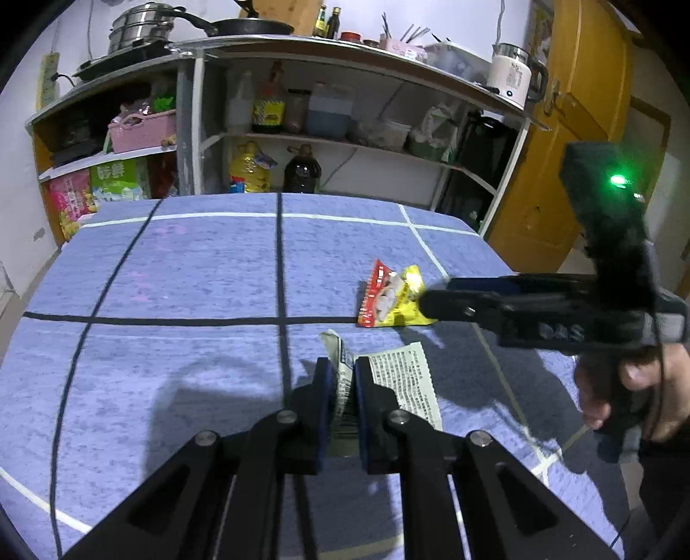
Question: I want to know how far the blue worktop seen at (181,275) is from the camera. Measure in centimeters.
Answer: 19.5 centimeters

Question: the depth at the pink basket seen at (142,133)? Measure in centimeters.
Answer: 46.6 centimeters

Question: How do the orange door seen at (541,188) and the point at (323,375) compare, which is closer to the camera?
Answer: the point at (323,375)

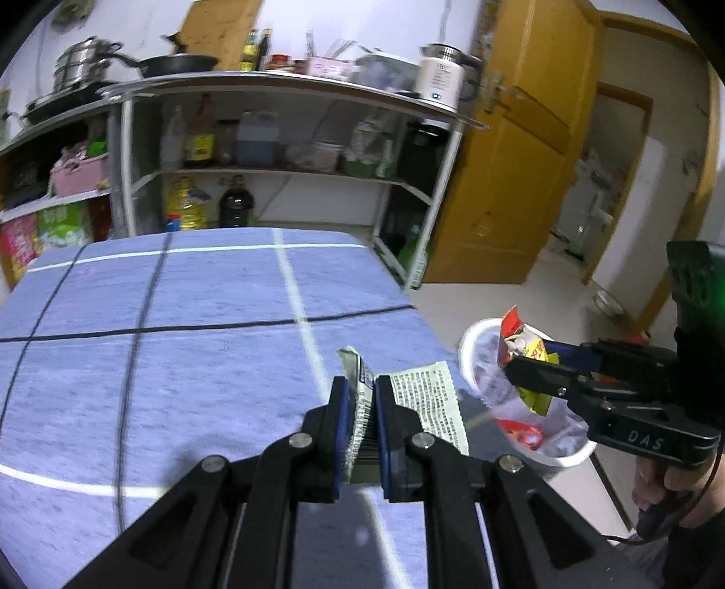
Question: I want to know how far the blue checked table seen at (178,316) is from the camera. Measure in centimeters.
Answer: 24.1 centimeters

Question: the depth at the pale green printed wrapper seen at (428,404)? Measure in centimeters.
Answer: 12.4 centimeters

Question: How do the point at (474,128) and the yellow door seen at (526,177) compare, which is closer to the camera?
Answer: the point at (474,128)

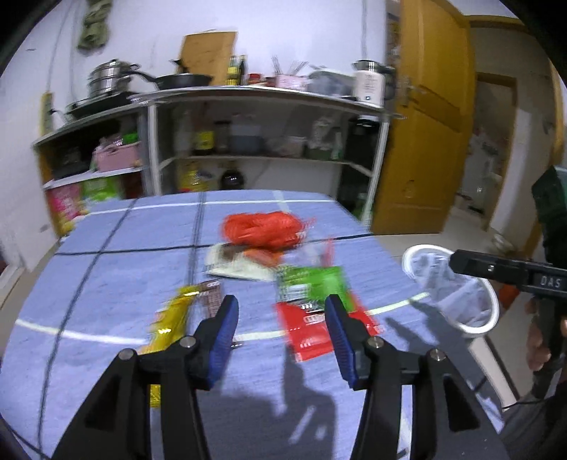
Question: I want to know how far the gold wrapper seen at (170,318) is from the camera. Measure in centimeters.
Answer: 17.0 centimeters

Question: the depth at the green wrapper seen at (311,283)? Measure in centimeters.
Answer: 22.6 centimeters

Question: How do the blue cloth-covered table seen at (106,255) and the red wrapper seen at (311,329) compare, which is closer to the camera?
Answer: the red wrapper

